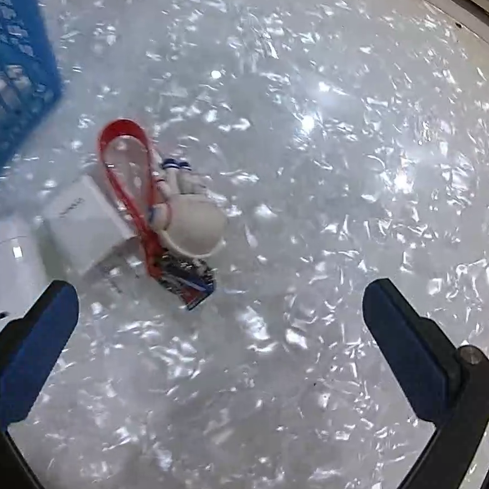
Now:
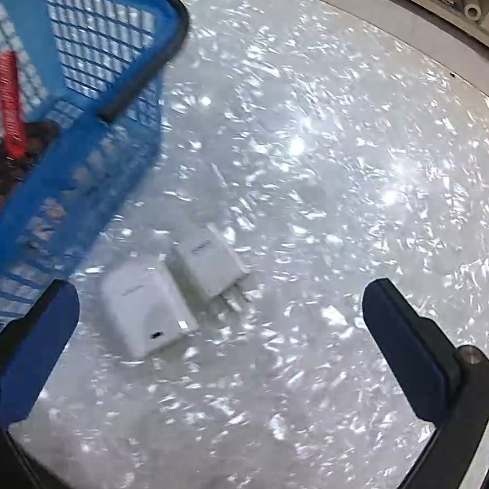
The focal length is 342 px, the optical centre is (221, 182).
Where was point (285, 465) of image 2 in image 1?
out of view
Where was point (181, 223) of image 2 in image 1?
[69, 180]
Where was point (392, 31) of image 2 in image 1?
[402, 0]
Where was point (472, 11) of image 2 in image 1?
out of view
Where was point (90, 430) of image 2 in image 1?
out of view
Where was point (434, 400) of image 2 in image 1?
on the gripper
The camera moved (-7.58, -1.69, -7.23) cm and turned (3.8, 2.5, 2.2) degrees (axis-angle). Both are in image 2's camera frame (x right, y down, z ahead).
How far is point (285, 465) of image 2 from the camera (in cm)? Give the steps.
Same point in image 1: out of view, so can't triangulate
Estimated depth ≈ 18.7 cm
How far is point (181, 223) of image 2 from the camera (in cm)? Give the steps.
Same point in image 1: (69, 180)
Lens distortion: too large to triangulate
Estimated depth ≈ 27.6 cm
